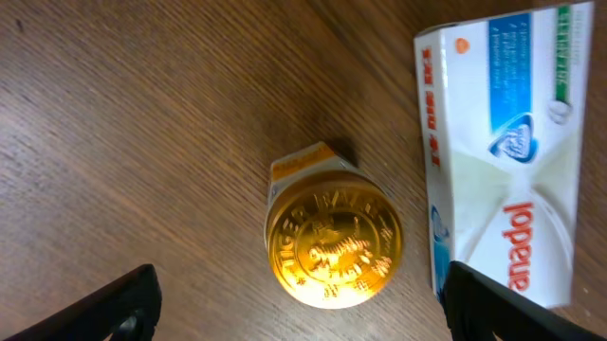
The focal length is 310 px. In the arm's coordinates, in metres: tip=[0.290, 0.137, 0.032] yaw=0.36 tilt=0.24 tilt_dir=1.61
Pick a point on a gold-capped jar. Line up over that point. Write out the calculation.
Gold-capped jar: pixel (334, 238)
Where the gripper would land: (300, 280)
Error right in the image ≈ 0.008 m
Error up in the image ≈ 0.019 m
Image right, in the arm's axes = (cos(yaw), sin(yaw)) = (cos(0.36), sin(0.36)) = (0.936, 0.352)
Image up, in the arm's axes = (-sin(yaw), cos(yaw)) = (-0.352, 0.936)
Move = error right × image right + error up × image up = 0.008 × (0.936, 0.352) + 0.019 × (-0.352, 0.936) = (0.001, 0.021) m
Target = tip + move = (0.290, 0.137) + (0.001, 0.021) = (0.291, 0.158) m
Distance to move = √(0.001² + 0.021²) = 0.021 m
Lined up to begin with (within 0.02 m)? 0.021 ≥ 0.02, so no
